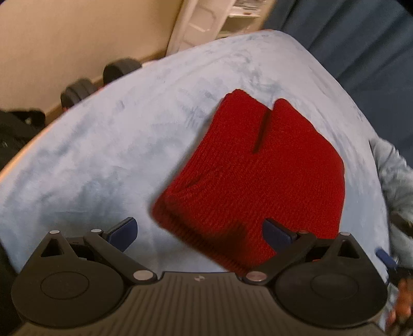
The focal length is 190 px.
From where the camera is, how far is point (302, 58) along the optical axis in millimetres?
769

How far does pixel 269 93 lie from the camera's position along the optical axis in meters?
0.441

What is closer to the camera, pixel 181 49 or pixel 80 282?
pixel 80 282

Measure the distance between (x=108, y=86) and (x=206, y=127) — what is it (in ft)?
0.595

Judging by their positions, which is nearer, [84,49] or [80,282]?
[80,282]

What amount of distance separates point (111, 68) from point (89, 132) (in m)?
0.633

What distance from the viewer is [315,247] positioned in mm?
81

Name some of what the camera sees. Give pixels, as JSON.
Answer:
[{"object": "red ribbed knit garment", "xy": [258, 175]}]

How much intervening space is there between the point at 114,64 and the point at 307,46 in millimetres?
1138

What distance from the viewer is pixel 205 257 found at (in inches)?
8.55

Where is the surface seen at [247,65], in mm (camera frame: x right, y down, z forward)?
(130, -294, 458)

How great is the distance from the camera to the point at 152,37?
79.6cm

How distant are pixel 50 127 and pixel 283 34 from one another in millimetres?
1240

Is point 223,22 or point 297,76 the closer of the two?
point 297,76

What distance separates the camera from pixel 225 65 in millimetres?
414

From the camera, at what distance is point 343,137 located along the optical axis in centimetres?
55.6

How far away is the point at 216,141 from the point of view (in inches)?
9.53

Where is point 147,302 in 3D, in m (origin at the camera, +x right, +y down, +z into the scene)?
(-0.016, 0.039, 0.046)
